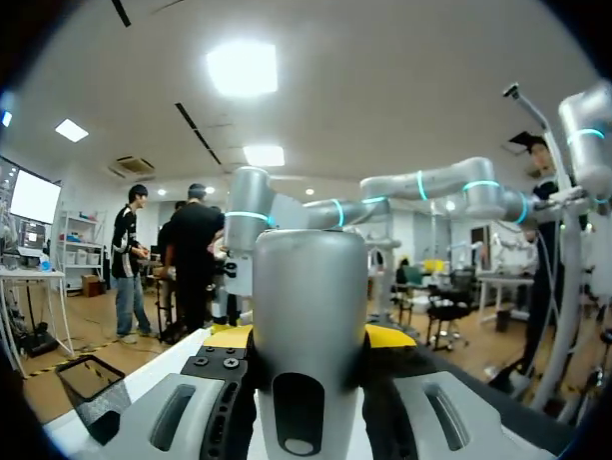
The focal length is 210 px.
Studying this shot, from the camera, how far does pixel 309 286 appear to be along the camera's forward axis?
0.07 m

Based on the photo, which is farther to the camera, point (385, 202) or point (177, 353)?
point (385, 202)

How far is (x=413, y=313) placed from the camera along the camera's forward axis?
2992 millimetres

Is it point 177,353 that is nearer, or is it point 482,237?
point 177,353

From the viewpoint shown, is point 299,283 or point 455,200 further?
point 455,200

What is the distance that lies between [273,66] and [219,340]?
199.4 cm

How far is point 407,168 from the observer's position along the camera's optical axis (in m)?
3.37

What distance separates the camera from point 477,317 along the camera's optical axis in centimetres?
251.8

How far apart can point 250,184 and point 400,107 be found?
229.5 cm

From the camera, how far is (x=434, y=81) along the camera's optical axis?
4.601 feet

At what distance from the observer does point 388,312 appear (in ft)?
6.72

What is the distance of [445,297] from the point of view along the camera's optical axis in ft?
6.00

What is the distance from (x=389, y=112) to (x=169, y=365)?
271.0 cm

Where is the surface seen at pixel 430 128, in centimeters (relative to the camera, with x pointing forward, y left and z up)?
(217.0, -160.3, 133.4)

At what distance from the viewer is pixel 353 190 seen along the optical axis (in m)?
4.53

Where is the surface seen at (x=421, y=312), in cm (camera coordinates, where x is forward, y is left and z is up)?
(292.3, -190.4, -135.2)

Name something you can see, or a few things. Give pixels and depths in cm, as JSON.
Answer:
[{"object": "probe", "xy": [309, 309], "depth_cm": 7.1}]

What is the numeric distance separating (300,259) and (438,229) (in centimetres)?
540.0
